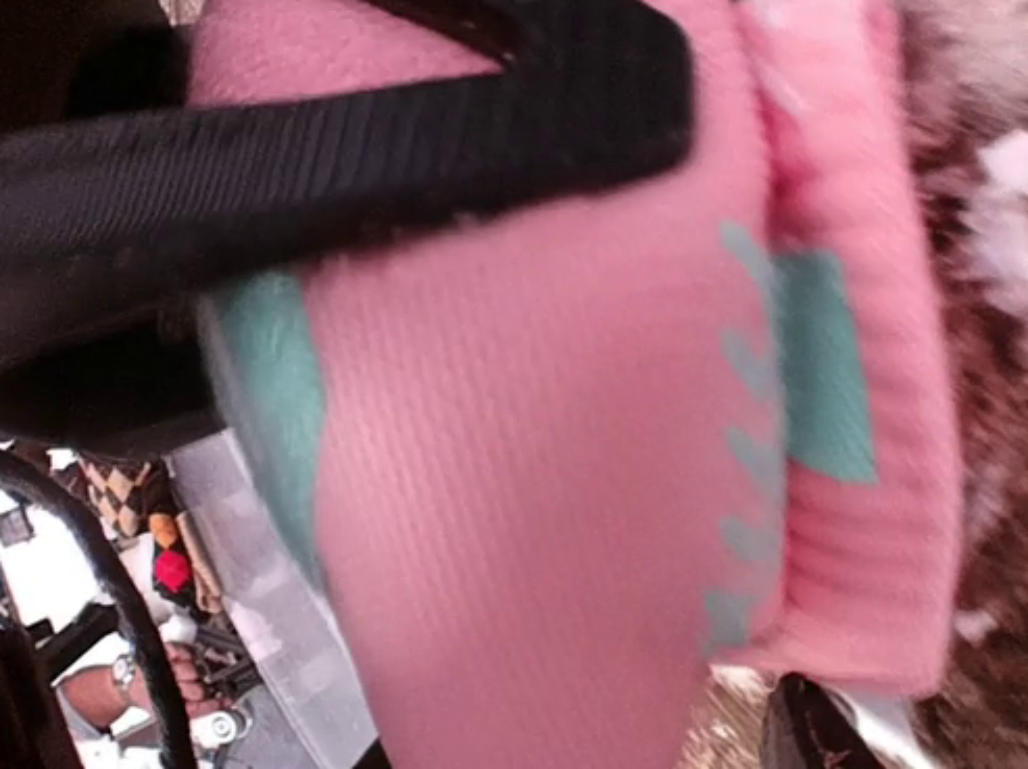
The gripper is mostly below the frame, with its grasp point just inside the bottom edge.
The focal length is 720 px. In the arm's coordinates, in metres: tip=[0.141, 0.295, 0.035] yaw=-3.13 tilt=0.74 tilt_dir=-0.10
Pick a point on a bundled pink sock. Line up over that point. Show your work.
Bundled pink sock: at (586, 449)
Spot straight below the gripper: (724, 649)
Offset right in the image: about 0.012 m (as if seen from straight overhead; perspective puts the point's pixel left of the landing spot)
Offset up in the image: about 0.057 m
Image right, in the arm's axes = (cos(yaw), sin(yaw)) = (cos(-3.13), sin(-3.13)) = (-1.000, -0.012)
Image up, in the arm's axes = (-sin(yaw), cos(yaw)) = (0.012, -1.000)
Move = offset right * image right + offset up * image up = 0.012 * (-1.000, -0.012) + 0.057 * (0.012, -1.000) = (-0.011, -0.057) m
New position = tip + move = (0.141, 0.295) + (-0.011, -0.057) = (0.130, 0.238) m
Distance to move = sqrt((-0.011)^2 + (-0.057)^2) = 0.058 m
Lined up to begin with (within 0.02 m)? 0.058 >= 0.02, so no
